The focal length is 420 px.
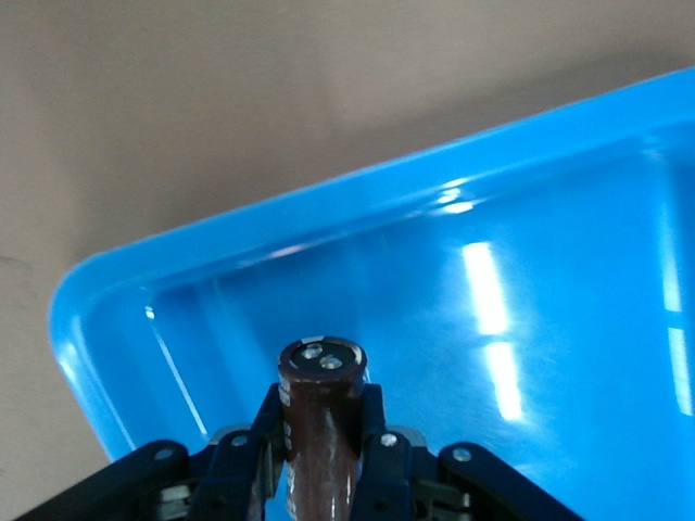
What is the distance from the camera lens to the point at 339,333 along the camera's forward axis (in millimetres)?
177

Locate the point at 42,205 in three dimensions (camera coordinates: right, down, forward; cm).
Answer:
(-12.9, -2.5, 17.5)

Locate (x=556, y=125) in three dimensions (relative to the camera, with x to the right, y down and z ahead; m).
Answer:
(0.060, -0.041, 0.121)

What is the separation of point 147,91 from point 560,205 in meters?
0.16

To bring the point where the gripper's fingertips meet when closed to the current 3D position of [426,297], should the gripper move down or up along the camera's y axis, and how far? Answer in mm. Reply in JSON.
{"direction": "up", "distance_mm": 49}

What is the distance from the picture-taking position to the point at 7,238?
18.0 centimetres

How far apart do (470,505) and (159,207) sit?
0.500 ft

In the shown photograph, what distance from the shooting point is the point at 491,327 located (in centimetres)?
17.3

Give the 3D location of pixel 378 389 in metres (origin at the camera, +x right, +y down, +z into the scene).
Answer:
(0.010, 0.045, 0.153)

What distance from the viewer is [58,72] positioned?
0.16m

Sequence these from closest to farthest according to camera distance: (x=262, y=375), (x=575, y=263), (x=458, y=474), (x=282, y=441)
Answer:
1. (x=458, y=474)
2. (x=282, y=441)
3. (x=575, y=263)
4. (x=262, y=375)

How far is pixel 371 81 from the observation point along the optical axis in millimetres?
153

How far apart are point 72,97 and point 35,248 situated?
0.07m

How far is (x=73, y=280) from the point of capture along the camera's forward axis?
0.15 metres

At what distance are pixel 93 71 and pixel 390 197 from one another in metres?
0.12

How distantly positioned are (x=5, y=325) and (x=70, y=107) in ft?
0.35

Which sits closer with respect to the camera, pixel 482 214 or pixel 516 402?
pixel 482 214

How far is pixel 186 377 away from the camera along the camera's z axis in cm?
18.8

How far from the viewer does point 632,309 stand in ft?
0.55

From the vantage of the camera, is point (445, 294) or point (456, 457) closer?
point (456, 457)

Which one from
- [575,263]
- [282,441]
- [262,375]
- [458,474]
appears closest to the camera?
[458,474]

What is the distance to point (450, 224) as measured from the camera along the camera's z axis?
16.1 centimetres

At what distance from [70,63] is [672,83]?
202mm

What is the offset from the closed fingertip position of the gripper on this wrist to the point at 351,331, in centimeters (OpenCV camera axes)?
(1.0, -3.4, 1.2)

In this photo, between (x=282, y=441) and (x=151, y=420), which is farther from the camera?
(x=151, y=420)

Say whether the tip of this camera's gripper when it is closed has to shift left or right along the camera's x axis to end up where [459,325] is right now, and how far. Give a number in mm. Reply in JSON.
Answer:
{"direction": "right", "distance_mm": 55}

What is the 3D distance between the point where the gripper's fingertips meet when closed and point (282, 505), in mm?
70
